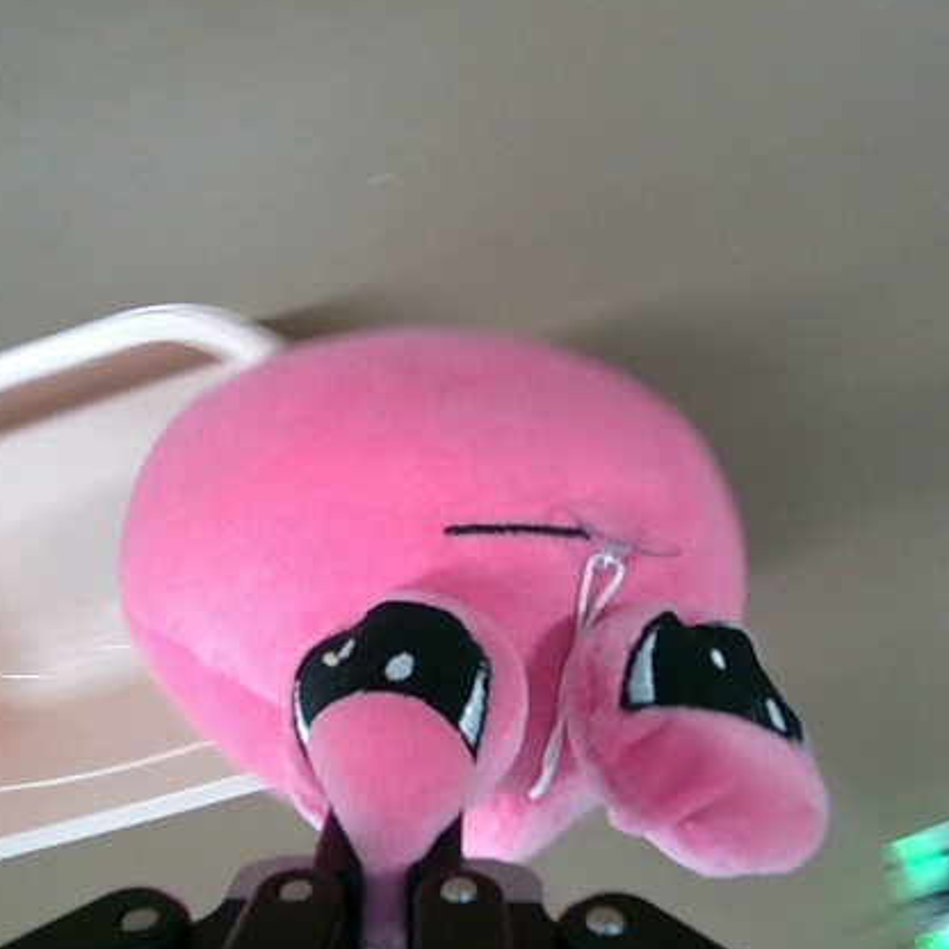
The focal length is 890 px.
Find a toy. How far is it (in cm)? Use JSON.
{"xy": [436, 560], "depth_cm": 21.5}
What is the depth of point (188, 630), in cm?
22.7
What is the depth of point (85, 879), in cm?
63.9
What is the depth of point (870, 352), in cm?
51.7
